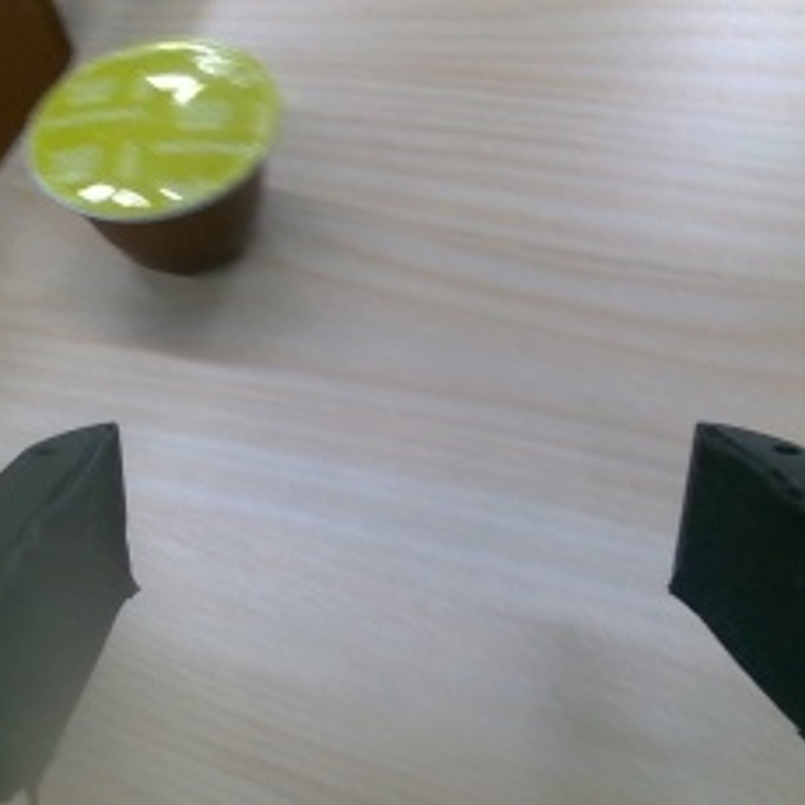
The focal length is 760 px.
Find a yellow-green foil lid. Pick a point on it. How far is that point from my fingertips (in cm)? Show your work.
Where the fingertips would meet: at (394, 463), depth ≈ 11.2 cm
Yellow-green foil lid: at (152, 127), depth ≈ 15.5 cm
Forward = object depth − fingertip depth = 15.5 − 11.2 = 4.3 cm
Right of the fingertips ≈ -4.6 cm
Down from the fingertips ≈ -6.6 cm
Distance = √(forward² + right² + down²) = √(4.3² + (-4.6)² + (-6.6)²) = 9.1 cm
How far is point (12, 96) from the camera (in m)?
0.206
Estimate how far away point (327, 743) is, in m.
0.133
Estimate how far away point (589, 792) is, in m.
0.126
